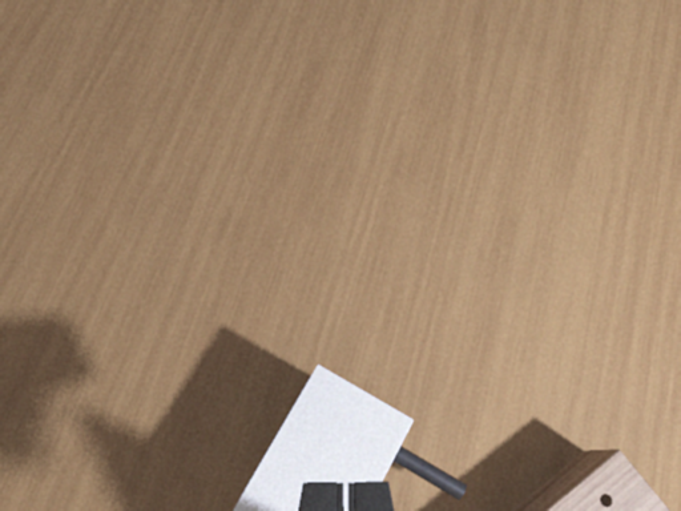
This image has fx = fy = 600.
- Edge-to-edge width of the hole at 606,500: 0.5 cm
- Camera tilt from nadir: 19 deg
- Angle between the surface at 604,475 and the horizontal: 1 deg
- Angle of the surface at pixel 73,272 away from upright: 90 deg
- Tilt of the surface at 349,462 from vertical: 90 deg
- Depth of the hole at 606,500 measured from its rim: 0.6 cm
